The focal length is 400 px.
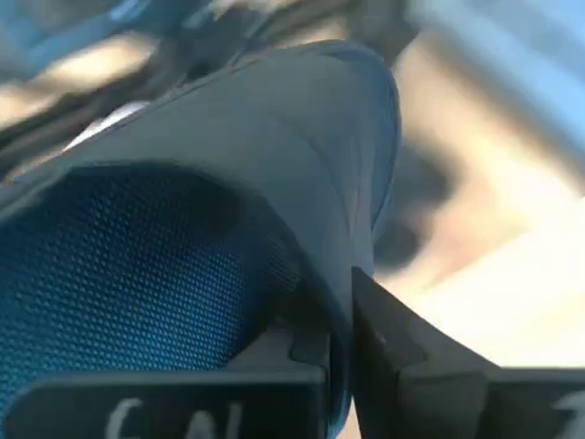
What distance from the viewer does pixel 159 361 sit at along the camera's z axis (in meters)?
0.100

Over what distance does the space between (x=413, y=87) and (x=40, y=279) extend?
25.78 inches

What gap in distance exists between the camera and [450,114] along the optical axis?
2.001 feet

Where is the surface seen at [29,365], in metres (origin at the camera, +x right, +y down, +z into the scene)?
(-0.054, 0.030, 0.083)

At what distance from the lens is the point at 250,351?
6.1 centimetres

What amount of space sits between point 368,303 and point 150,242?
0.053 metres

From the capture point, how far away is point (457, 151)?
0.577 m

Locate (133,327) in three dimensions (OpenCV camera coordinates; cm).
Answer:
(-3.8, 2.6, 9.6)

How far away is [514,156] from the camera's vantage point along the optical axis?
1.849ft

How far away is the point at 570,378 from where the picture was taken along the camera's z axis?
0.034 m

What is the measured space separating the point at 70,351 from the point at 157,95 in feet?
2.129

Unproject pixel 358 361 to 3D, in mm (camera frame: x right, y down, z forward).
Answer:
(14, 29, 81)

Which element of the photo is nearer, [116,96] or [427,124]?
[427,124]

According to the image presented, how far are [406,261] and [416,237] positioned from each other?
35mm

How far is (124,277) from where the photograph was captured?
0.094 m

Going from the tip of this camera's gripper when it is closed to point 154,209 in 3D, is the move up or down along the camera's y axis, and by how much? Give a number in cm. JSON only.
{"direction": "up", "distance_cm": 2.0}

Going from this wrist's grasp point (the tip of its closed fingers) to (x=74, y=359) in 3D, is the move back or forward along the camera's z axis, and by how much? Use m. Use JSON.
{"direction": "back", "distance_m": 0.021}

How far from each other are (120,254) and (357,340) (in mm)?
57

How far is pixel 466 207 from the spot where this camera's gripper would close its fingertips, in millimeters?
481

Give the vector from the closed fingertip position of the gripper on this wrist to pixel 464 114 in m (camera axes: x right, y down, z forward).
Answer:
(0.255, -0.183, 0.498)

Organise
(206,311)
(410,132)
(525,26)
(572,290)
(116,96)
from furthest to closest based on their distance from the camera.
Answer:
(525,26), (116,96), (410,132), (572,290), (206,311)

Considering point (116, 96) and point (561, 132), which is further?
point (116, 96)

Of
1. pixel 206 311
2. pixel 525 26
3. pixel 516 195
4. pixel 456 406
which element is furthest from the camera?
pixel 525 26

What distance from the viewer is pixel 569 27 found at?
1.127m

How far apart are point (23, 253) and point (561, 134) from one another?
678 mm

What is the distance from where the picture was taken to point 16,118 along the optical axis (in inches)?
26.52

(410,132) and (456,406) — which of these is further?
(410,132)
